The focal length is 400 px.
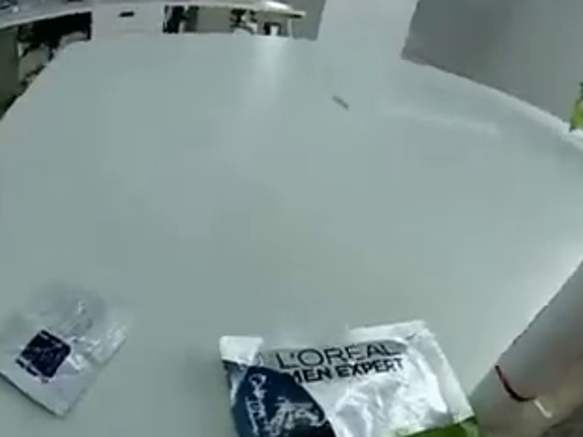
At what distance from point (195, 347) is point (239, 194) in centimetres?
14.2

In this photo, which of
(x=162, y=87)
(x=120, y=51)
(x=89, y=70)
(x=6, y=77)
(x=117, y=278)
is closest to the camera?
(x=117, y=278)

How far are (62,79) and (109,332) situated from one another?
521mm

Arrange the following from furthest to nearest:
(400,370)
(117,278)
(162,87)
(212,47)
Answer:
(212,47) → (162,87) → (117,278) → (400,370)

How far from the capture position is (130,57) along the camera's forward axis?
64.5cm

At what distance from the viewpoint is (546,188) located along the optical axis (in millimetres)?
500

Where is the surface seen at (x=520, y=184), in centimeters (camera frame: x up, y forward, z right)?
(6.4, 47.0, 30.1)

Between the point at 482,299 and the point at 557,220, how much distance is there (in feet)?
0.862

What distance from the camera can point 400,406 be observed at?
0.165 meters

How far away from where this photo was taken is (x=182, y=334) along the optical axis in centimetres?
18.2

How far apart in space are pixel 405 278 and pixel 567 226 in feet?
1.040

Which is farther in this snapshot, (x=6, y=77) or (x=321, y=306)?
(x=6, y=77)

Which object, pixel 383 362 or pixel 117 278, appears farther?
pixel 117 278

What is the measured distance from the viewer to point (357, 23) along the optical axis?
7.974ft

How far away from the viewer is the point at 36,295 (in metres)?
0.186

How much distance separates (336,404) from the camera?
16.0cm

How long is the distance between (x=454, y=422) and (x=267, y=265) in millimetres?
137

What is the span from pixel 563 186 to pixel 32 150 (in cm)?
72.0

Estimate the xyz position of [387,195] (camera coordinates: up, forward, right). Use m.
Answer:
(0.022, 0.337, 0.082)

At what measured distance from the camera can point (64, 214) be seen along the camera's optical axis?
247 mm

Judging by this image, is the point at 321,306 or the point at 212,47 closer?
the point at 321,306

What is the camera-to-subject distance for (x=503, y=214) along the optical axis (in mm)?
372

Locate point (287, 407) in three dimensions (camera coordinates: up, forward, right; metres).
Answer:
(-0.080, 0.155, -0.001)
